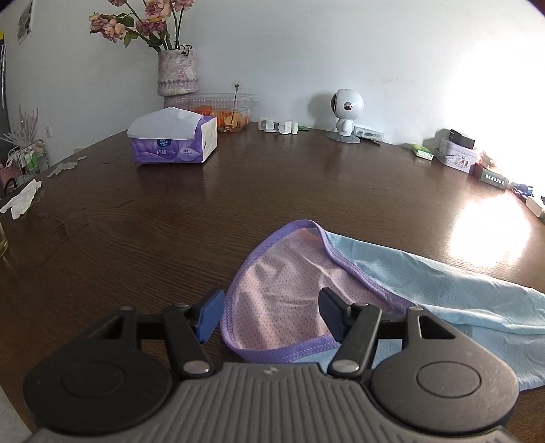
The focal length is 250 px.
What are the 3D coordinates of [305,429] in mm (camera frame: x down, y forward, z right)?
(37, 37, 6)

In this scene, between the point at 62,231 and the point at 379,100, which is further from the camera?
the point at 379,100

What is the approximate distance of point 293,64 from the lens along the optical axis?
1.965ft

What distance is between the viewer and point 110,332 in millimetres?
71

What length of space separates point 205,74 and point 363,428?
0.87 meters

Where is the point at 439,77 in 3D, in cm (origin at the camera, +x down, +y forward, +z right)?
(-41.3, 48.0, 45.0)

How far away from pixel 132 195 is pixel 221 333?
0.26m

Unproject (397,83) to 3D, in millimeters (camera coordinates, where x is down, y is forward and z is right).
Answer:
(-394, 539, 334)

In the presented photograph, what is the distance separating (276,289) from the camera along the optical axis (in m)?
0.20

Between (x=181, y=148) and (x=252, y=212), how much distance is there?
195mm

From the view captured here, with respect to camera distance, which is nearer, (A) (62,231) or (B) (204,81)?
(A) (62,231)

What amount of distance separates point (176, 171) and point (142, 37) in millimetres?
531

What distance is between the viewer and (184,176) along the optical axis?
376 millimetres

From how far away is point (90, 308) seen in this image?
0.17 metres

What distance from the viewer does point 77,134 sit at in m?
1.04

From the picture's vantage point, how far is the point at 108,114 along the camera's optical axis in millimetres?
900

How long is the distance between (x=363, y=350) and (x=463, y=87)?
76.5cm

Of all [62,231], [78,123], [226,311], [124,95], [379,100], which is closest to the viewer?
[226,311]

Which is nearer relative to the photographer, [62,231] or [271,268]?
[271,268]

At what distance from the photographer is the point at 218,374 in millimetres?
55

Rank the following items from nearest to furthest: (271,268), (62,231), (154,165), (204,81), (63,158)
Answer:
(271,268), (62,231), (154,165), (204,81), (63,158)

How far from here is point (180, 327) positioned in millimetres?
77

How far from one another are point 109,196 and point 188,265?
0.696ft
